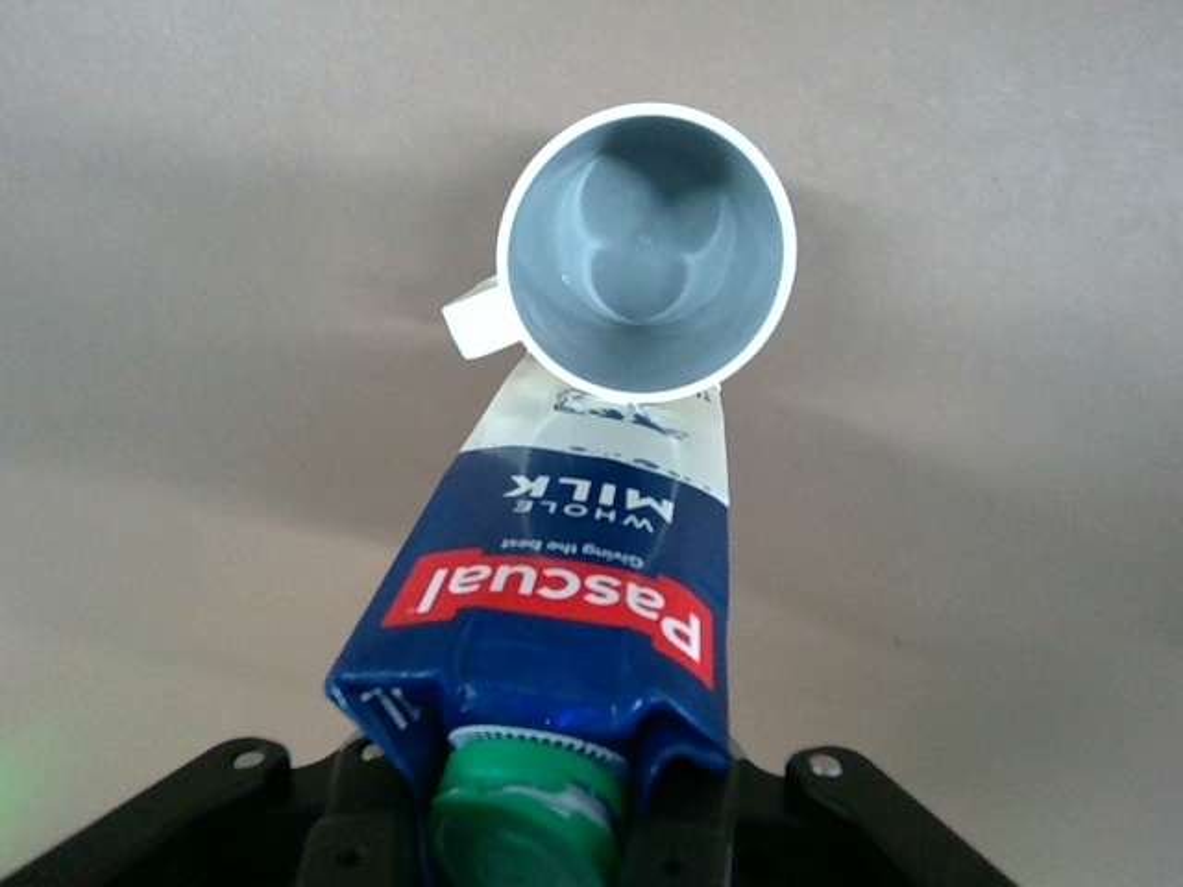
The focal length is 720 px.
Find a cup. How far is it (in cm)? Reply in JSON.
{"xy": [649, 252], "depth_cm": 26.1}
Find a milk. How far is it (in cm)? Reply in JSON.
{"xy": [553, 592], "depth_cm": 11.1}
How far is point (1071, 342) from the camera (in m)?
0.28
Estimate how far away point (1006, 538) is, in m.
0.31
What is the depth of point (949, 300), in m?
0.28
